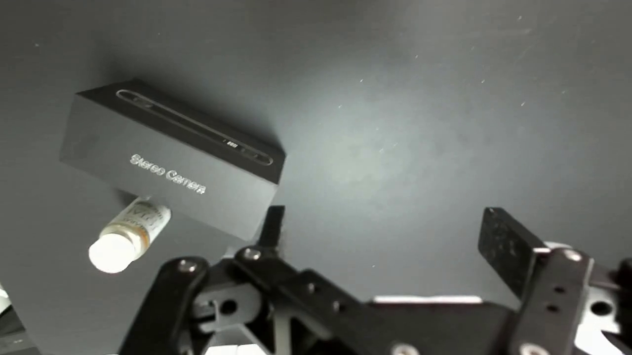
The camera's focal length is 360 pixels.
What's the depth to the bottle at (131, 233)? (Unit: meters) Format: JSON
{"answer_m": 0.402}
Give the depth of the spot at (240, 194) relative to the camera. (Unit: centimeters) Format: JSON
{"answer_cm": 36.4}
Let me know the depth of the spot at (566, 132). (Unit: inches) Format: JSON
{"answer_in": 17.4}
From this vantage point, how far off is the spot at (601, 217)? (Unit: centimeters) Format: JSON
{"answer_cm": 48.8}
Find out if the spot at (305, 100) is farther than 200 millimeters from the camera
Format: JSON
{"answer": true}
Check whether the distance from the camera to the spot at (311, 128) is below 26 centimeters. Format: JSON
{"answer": false}
